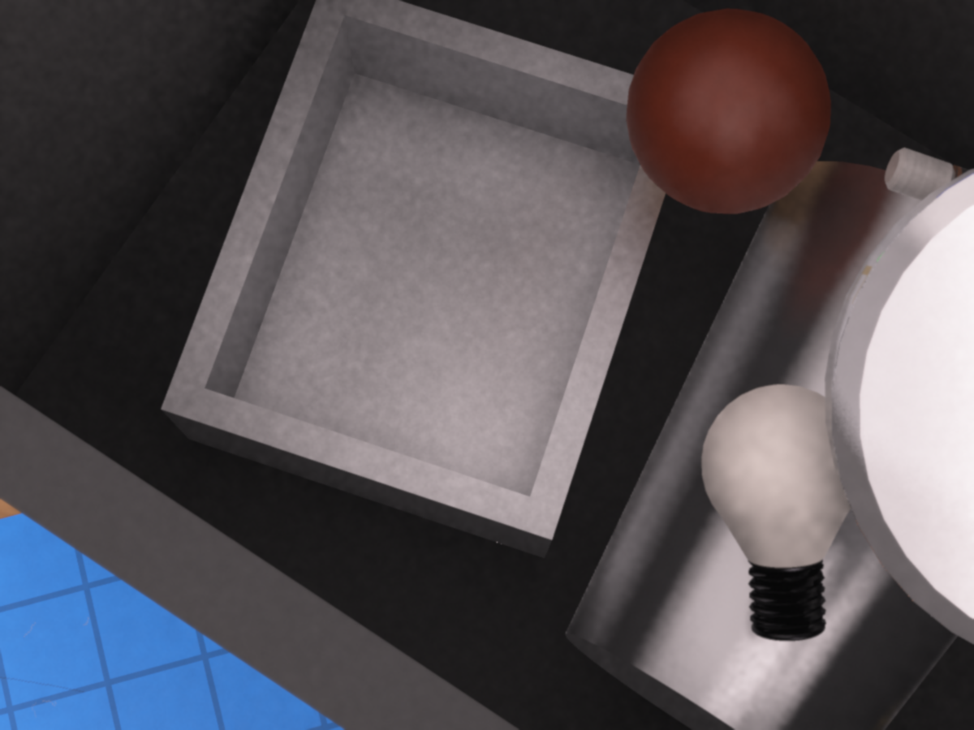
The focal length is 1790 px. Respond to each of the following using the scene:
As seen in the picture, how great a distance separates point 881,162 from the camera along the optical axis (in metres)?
0.435

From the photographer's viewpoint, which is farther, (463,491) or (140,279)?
(140,279)

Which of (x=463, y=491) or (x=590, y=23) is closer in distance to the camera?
(x=463, y=491)

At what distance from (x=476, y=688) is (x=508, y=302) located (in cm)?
9.0

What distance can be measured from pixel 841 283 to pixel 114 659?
0.614 ft

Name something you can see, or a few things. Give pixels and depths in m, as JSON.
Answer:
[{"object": "tray", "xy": [424, 272], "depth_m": 0.425}]

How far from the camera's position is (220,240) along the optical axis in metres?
0.429

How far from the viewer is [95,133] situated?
1.224 ft

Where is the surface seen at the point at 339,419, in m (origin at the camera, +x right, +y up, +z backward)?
(-0.034, -0.013, -0.417)

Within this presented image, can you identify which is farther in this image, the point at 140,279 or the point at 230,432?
the point at 140,279

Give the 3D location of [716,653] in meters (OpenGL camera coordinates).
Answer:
(0.043, -0.054, -0.335)

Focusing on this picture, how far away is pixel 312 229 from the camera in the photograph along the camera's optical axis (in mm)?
427

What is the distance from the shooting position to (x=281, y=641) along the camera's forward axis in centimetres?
24.4

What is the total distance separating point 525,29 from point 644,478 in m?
0.131

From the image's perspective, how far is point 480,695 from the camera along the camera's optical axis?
1.337ft

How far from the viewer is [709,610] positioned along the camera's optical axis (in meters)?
0.337

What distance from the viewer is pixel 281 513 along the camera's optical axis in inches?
16.36

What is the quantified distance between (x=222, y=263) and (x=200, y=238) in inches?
1.71
